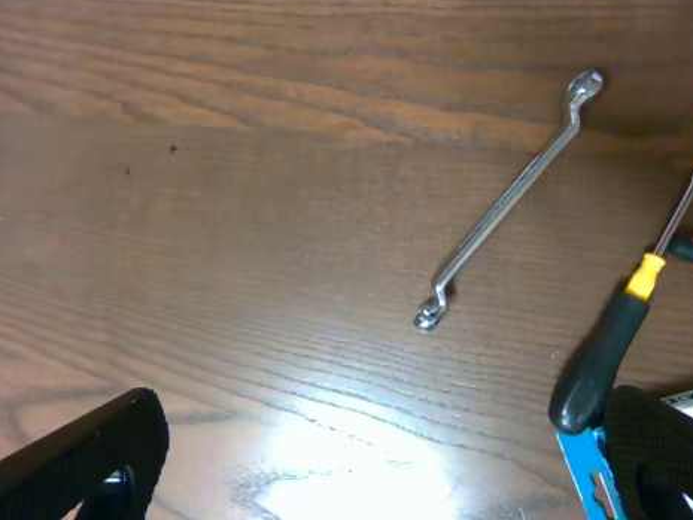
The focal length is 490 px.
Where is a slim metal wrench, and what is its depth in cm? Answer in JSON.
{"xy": [508, 204], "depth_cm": 26.7}
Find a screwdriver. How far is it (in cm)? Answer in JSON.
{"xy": [619, 334], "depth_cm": 23.8}
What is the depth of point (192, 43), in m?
0.32
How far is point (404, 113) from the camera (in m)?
0.28
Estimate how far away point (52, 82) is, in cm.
35.1
